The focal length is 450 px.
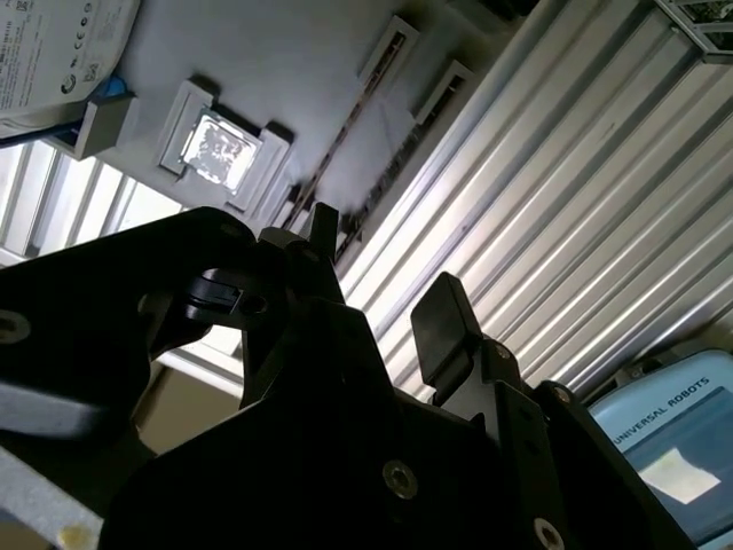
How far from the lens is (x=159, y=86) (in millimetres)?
249

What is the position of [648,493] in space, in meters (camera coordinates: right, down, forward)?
(0.055, 0.042, 0.087)

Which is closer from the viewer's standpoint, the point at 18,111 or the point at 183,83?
the point at 18,111

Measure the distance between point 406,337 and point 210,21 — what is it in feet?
0.775

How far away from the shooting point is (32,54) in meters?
0.177

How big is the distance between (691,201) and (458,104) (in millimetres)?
173

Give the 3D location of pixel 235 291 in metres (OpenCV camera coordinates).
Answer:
(-0.029, 0.004, 0.101)

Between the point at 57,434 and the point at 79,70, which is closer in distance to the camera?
the point at 57,434

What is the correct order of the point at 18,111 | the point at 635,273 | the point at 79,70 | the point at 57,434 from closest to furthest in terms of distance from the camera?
the point at 57,434 → the point at 18,111 → the point at 79,70 → the point at 635,273

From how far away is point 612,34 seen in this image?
242 mm

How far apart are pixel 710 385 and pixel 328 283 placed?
1.079 feet

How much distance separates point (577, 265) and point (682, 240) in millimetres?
69

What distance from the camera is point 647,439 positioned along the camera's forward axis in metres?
0.338

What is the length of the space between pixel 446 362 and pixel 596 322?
0.826ft

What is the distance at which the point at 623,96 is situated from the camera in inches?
10.10

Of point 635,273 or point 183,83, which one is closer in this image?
point 183,83

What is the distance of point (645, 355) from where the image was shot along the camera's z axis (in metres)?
0.347

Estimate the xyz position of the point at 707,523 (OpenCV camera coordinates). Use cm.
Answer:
(29.7, 21.6, 39.1)

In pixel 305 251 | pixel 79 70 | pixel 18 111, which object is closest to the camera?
pixel 305 251

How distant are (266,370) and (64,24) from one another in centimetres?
18.3

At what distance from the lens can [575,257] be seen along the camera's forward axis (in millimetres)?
306

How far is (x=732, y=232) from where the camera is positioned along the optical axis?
0.297m

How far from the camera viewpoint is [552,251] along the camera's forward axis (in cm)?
30.4
